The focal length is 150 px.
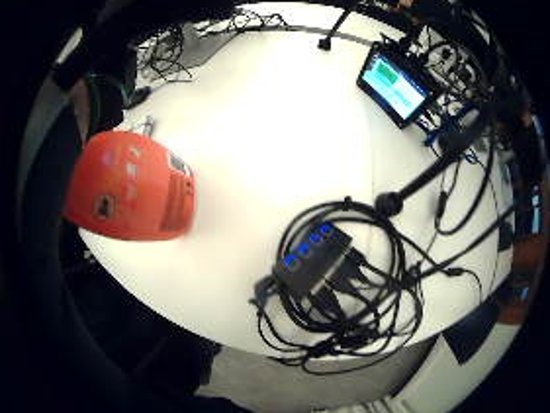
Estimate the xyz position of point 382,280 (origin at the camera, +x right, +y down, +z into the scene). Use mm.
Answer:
(150, 106, 168)

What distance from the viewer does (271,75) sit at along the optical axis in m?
0.240

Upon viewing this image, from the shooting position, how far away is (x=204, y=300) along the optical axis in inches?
6.68

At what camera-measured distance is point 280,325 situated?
0.553 feet

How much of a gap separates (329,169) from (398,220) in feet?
0.422

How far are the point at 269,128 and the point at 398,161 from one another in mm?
214

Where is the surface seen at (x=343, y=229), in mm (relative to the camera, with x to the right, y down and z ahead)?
(89, 31, 184)

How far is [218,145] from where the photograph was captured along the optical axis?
21.1 cm

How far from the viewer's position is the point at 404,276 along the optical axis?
15.5 cm

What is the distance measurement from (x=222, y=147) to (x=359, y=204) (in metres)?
0.206

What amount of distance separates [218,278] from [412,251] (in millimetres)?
281

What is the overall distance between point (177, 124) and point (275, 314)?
1.140ft

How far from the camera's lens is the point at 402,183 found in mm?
184

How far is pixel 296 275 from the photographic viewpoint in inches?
5.45

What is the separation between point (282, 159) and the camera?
0.201 metres

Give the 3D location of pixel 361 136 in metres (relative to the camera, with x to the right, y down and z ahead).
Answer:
(0.135, -0.111, 0.202)

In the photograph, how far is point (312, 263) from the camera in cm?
14.1

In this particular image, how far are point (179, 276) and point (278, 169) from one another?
0.203 meters

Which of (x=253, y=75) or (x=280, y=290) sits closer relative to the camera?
(x=280, y=290)

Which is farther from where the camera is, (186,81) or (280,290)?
(186,81)
